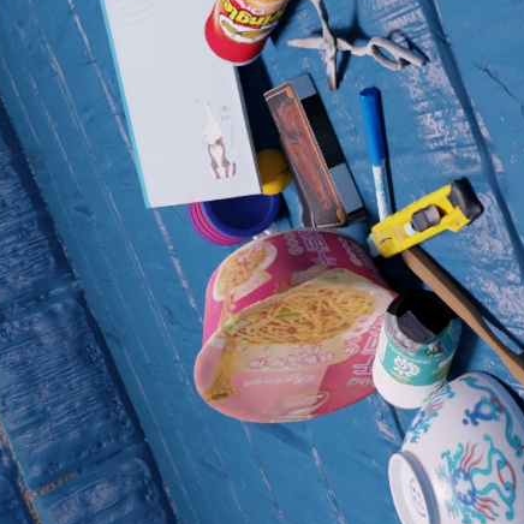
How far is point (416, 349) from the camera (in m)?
0.78
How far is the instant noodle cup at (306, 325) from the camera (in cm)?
86.3
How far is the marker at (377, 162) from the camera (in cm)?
79.0
